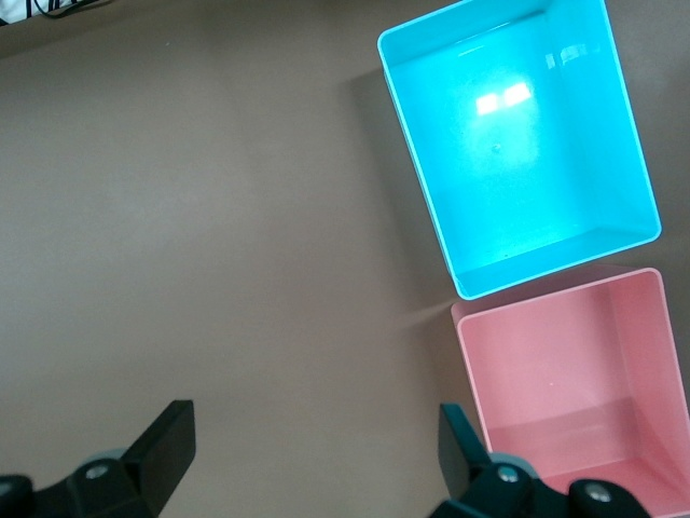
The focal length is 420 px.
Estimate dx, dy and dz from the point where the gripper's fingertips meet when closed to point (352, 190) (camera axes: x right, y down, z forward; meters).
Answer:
(0.017, -0.157, 0.414)

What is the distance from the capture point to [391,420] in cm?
61.3

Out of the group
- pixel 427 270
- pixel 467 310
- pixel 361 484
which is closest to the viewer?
pixel 467 310

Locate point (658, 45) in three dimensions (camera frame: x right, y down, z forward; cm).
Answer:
(39.8, -27.5, 53.1)

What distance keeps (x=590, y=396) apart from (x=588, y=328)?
0.332 feet

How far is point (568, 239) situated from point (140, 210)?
23.75 inches

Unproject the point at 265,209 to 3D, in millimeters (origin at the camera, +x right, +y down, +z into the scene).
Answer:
(-115, -71, 587)

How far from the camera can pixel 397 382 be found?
23.85 inches

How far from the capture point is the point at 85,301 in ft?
2.02

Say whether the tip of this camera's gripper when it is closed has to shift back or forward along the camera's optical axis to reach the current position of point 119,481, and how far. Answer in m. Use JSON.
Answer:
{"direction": "back", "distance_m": 0.060}

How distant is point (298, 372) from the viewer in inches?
24.09

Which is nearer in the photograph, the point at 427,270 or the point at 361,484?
the point at 427,270

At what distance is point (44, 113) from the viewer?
1.926ft

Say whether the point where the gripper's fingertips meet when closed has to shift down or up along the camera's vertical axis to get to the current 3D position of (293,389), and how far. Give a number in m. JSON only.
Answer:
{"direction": "down", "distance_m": 0.130}

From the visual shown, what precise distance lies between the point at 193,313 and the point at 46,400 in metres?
0.28

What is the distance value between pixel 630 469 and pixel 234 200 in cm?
68.0

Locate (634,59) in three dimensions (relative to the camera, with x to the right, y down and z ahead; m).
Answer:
(0.371, -0.260, 0.535)

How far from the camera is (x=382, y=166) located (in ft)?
1.88

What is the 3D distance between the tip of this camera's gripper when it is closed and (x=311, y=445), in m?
0.51

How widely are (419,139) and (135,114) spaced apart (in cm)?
39.8

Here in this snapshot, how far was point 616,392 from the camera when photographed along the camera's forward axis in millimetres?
592

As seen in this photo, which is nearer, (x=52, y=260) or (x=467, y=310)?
(x=467, y=310)

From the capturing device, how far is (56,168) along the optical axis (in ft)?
1.96

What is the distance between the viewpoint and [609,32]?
1.443 feet

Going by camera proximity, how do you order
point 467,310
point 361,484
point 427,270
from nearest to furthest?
point 467,310 → point 427,270 → point 361,484

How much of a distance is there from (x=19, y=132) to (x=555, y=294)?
75.7 cm

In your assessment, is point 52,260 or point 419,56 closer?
point 419,56
